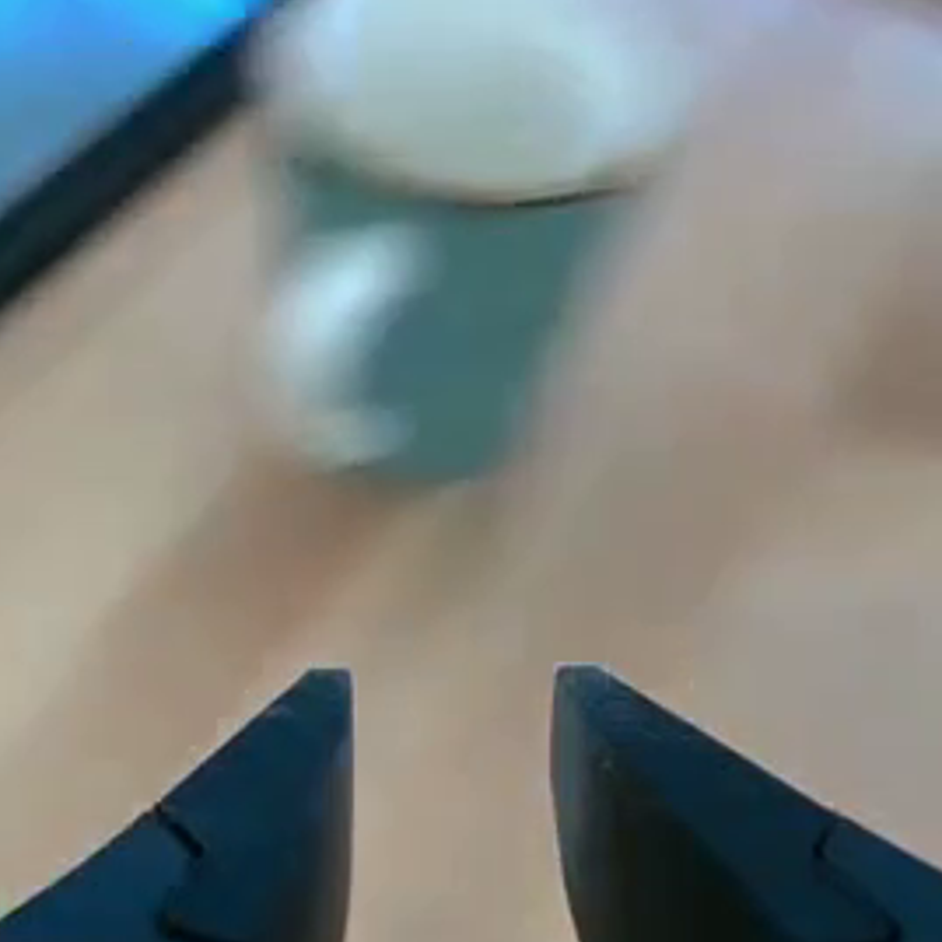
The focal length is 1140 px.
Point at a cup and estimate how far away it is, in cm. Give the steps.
Pixel: (467, 92)
Opposite edges: (271, 132), (578, 293)
Size in the image = sqrt((578 - 271)**2 + (293 - 132)**2) = 347 px
Actual size ~ 8.4 cm
Depth = focal length * actual size / size in the image = 1140 * 8.4 / 347 = 27.6 cm
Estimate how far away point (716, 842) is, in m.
0.069
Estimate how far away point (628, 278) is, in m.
0.393
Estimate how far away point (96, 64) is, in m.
1.717
